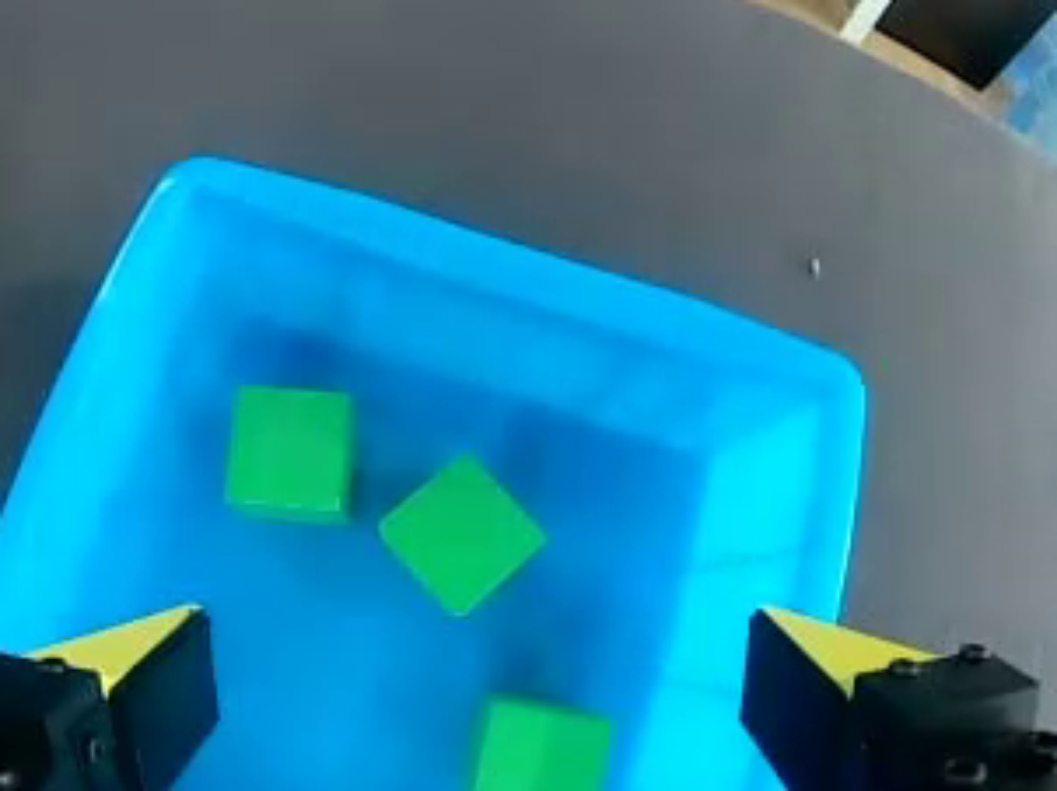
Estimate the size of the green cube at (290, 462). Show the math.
Real span ≈ 3.2 cm
Edge pixels: (286, 519), (296, 390)
Span in pixels = sqrt((296 - 286)^2 + (519 - 390)^2) = 129 px
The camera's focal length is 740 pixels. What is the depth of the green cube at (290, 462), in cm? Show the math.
Distance from the camera = focal length * real span / span in pixels = 740 * 3.2 / 129 = 18.4 cm
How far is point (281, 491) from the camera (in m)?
0.171
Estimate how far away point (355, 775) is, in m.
0.174
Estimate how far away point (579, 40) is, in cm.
27.0
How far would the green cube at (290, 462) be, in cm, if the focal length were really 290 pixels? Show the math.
Distance from the camera = focal length * real span / span in pixels = 290 * 3.2 / 129 = 7.2 cm
